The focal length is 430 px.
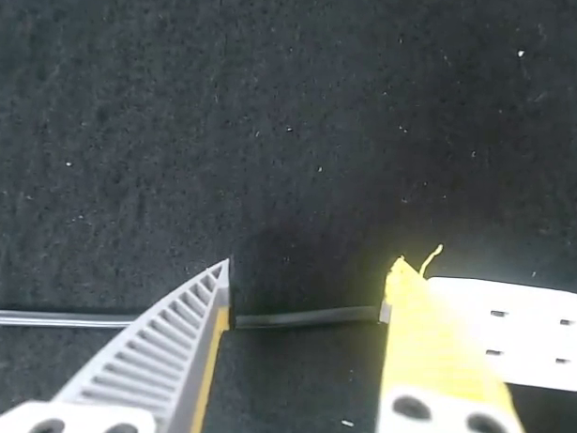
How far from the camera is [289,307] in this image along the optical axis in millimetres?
146

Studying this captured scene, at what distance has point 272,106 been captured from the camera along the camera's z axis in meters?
0.150

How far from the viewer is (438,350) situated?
94 mm

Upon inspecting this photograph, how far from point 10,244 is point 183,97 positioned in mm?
75

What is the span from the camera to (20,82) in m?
0.141

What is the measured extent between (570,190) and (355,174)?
8.0 cm

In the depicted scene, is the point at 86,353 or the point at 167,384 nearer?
the point at 167,384

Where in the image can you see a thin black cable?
(302, 318)

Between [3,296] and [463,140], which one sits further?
[463,140]

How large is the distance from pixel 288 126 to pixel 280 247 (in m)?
0.043

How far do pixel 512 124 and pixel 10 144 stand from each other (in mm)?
176

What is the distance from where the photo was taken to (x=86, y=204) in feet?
0.462

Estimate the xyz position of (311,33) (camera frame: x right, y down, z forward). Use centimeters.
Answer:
(0.8, -6.6, 15.4)

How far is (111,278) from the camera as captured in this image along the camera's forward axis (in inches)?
5.52

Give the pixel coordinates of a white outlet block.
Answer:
[514,332]

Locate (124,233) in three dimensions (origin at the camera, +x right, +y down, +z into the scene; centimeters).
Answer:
(-5.5, 0.6, 14.2)

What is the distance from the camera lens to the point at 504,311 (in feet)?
0.444

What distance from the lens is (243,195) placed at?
0.147 meters
